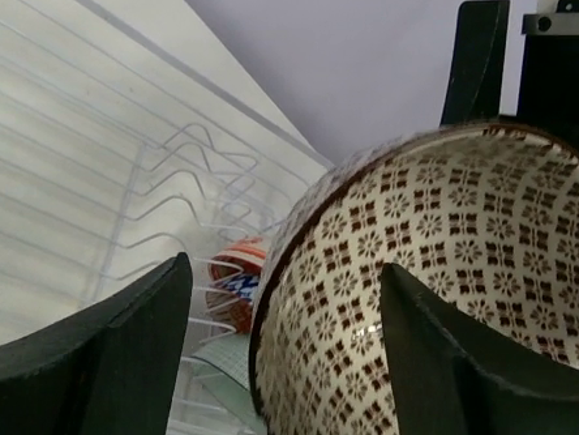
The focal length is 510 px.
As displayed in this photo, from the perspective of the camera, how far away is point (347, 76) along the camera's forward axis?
73.3 cm

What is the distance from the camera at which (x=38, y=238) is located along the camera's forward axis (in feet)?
1.388

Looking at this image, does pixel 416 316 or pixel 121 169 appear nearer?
pixel 416 316

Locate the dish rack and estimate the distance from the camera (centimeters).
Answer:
[86, 156], 49.0 centimeters

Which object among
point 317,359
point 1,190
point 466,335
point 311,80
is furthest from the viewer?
point 311,80

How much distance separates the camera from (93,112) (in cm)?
51.6

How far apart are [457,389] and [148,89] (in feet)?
1.878

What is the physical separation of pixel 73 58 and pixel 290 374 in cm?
49.0

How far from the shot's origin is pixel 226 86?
69.0cm

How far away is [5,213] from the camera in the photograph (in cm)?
41.4

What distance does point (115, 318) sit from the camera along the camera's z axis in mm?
99

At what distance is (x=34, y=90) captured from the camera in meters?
0.482

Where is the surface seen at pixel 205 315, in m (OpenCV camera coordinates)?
(-0.081, 0.095, 0.498)

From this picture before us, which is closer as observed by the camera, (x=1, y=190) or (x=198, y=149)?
(x=1, y=190)

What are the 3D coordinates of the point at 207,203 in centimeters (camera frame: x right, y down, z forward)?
(-9.0, -1.6, 57.1)

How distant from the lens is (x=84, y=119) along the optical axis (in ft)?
1.659

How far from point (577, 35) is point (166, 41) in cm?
53.8

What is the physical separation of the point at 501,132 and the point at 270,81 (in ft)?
2.231
